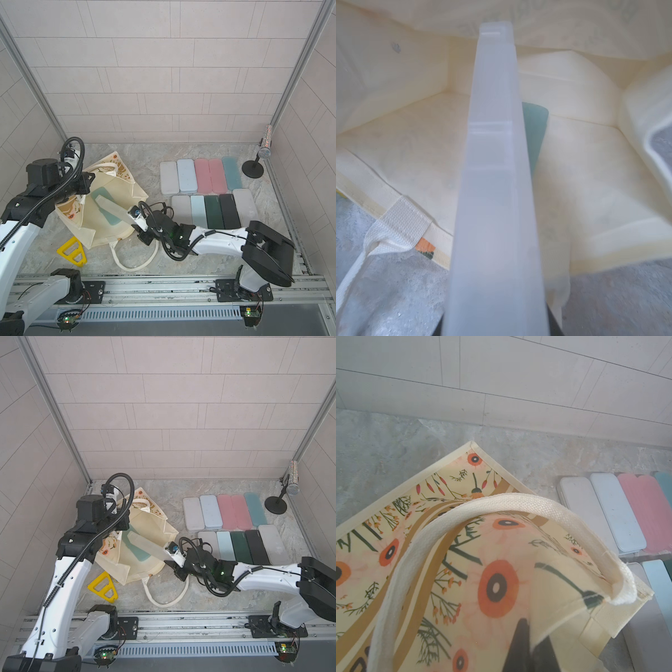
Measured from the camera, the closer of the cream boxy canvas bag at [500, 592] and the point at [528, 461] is the cream boxy canvas bag at [500, 592].
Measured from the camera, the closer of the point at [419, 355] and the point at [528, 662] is the point at [528, 662].
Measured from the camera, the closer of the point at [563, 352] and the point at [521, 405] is the point at [563, 352].
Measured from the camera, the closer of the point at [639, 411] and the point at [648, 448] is the point at [639, 411].
